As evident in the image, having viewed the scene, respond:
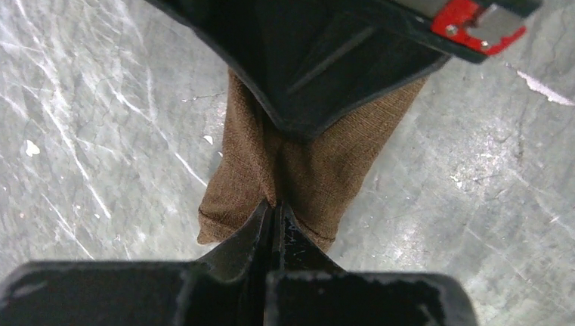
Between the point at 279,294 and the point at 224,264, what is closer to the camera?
the point at 279,294

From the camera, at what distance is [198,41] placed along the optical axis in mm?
161

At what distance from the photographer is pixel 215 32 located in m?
0.081

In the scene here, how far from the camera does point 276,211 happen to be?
4.92 inches

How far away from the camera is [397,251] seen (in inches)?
6.66

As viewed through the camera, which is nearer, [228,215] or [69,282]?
[69,282]

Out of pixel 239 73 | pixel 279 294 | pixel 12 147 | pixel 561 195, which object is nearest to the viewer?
pixel 279 294

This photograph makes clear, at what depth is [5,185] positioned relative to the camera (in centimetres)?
24.0

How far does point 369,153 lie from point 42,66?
7.70 inches

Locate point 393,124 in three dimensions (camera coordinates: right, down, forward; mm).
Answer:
(47, -17, 145)

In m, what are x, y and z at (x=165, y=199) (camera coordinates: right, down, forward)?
(-0.075, 0.022, 0.201)

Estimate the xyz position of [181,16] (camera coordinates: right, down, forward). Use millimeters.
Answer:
(-23, -32, 72)

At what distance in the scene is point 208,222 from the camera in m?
0.164

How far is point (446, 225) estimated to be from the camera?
0.157 m

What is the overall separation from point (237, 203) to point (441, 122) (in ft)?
0.330

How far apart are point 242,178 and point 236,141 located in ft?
0.059

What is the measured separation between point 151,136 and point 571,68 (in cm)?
19.9

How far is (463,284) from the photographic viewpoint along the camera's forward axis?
0.542 ft

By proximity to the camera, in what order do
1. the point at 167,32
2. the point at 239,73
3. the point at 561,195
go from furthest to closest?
the point at 167,32
the point at 561,195
the point at 239,73

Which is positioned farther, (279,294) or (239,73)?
(239,73)

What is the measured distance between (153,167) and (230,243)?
123 mm

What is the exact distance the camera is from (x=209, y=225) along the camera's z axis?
0.164 metres

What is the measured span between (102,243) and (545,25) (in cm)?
27.7
